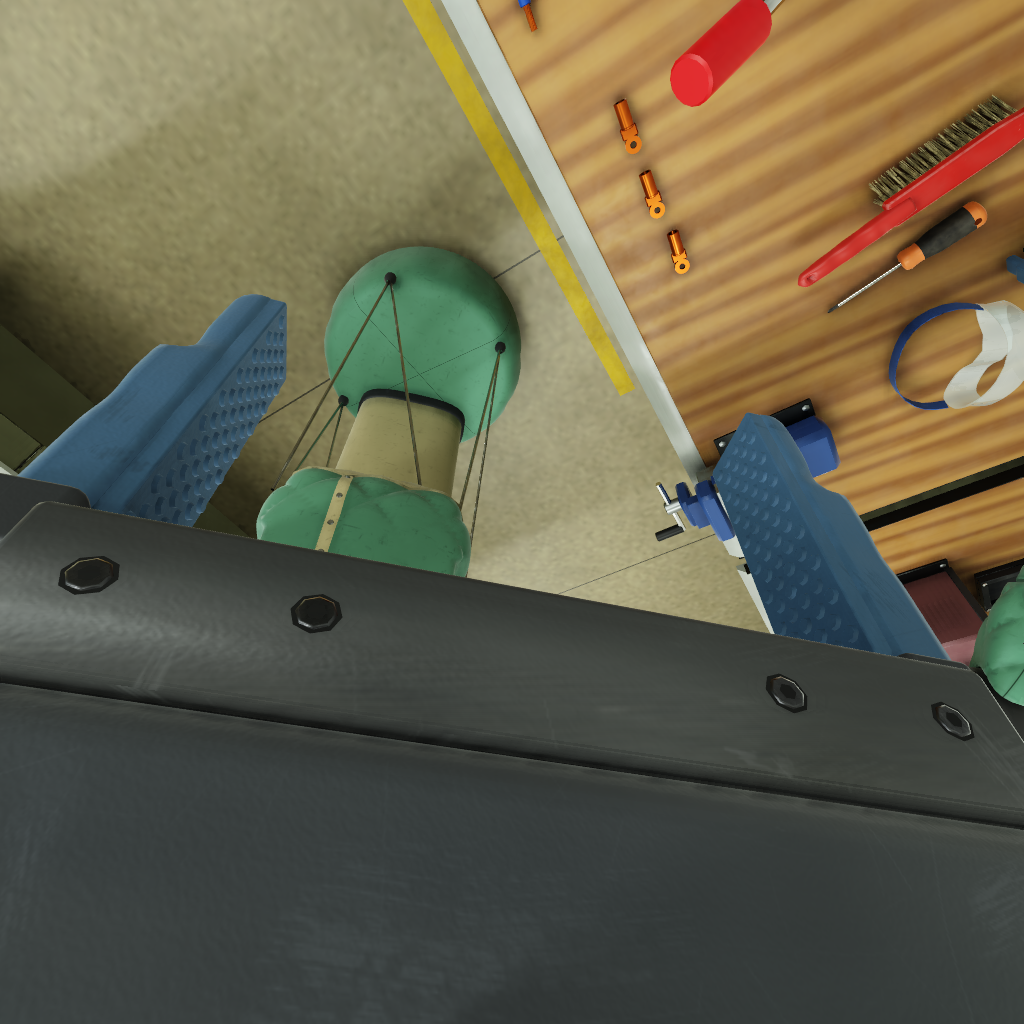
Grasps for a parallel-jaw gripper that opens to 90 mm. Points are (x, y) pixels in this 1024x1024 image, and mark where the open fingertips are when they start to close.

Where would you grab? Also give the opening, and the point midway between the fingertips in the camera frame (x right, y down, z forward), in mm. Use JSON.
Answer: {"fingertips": [[627, 204], [675, 181]], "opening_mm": 65, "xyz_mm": [181, -414, 793]}

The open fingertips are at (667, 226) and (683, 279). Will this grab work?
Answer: Yes

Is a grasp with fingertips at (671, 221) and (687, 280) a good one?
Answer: Yes

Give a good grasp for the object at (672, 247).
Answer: [[656, 260], [697, 238]]

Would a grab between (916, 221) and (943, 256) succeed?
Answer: Yes

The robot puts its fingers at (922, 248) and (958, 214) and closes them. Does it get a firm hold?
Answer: No

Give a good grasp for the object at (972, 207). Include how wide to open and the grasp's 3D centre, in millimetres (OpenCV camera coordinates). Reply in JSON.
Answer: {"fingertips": [[912, 224], [930, 263]], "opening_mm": 67, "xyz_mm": [552, -360, 822]}

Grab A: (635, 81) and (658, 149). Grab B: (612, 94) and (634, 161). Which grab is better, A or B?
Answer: B

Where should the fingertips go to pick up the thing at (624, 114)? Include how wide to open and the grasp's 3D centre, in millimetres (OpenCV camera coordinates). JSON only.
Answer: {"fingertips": [[604, 140], [648, 105]], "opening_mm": 60, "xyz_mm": [139, -473, 744]}

